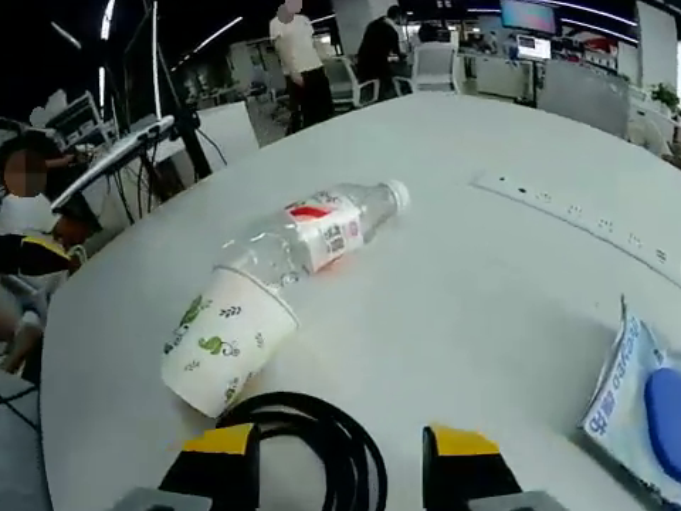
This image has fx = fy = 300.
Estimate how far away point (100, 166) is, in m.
0.341
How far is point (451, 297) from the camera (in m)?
0.212
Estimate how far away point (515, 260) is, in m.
0.223
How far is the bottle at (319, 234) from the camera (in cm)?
24.6
